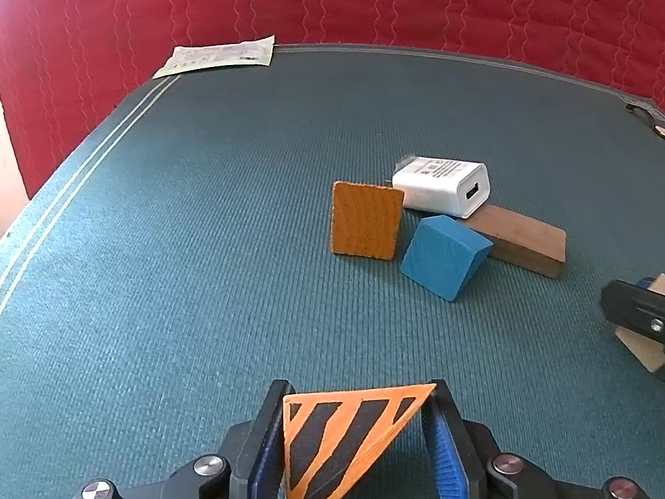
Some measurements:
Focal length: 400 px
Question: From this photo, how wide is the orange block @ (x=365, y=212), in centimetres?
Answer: 2.9 cm

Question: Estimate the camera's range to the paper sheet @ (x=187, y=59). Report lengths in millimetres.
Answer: 402 mm

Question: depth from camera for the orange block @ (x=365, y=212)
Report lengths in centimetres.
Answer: 16.6 cm

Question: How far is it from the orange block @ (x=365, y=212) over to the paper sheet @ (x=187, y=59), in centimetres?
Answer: 41.2 cm

